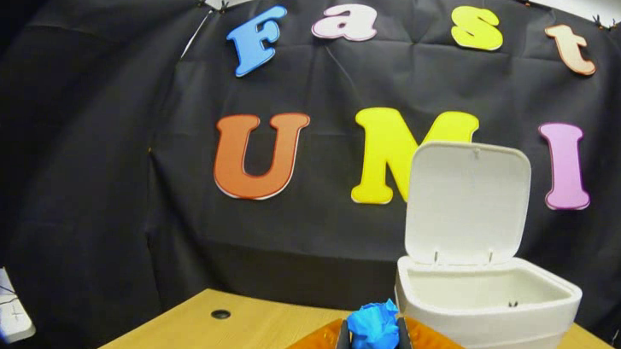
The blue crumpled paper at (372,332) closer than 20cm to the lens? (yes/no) Yes.
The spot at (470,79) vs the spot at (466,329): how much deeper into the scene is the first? Along the depth axis, the spot at (470,79) lies beyond the spot at (466,329) by 53.1cm.
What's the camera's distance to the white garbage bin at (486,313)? The depth at the white garbage bin at (486,313) is 15.0cm.
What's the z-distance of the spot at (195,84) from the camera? The depth at the spot at (195,84) is 85.4cm.
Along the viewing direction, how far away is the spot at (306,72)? From the viewpoint of this photo, the spot at (306,72) is 80.2cm away.
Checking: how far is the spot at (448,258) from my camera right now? The photo places the spot at (448,258) at a depth of 33.1cm.
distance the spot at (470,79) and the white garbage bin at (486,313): A straight line from the spot at (470,79) to the white garbage bin at (486,313) would be 78.4cm long.
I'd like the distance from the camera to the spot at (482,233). The camera sees the spot at (482,233) at a depth of 32.0cm.
